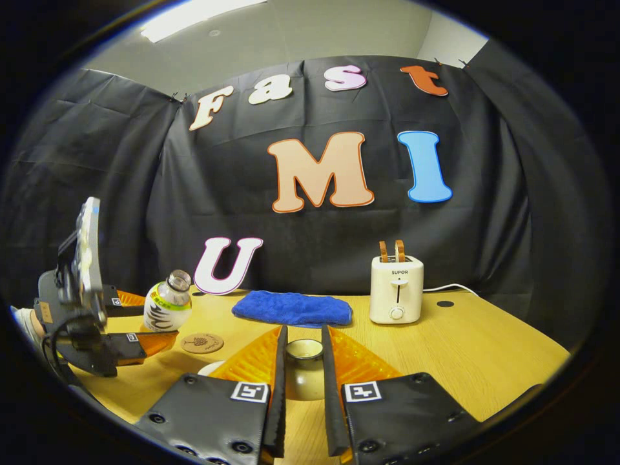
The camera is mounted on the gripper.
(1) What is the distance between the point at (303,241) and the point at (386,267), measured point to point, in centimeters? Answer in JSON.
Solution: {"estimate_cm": 38.7}
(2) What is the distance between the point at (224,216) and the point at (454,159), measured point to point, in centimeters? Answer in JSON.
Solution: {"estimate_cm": 99.1}
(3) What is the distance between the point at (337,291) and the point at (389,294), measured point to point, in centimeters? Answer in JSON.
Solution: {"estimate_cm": 33.7}
